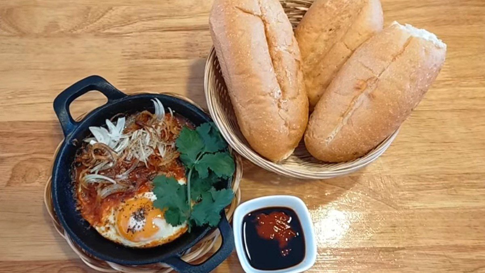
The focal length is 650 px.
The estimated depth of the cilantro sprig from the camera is 644 mm.
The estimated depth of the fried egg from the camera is 623 mm.
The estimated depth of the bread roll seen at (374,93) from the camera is 626 mm.
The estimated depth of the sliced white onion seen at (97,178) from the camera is 650 mm.
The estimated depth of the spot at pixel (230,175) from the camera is 631 mm.
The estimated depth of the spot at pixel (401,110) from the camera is 627 mm.
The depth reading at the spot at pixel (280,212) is 629 mm.
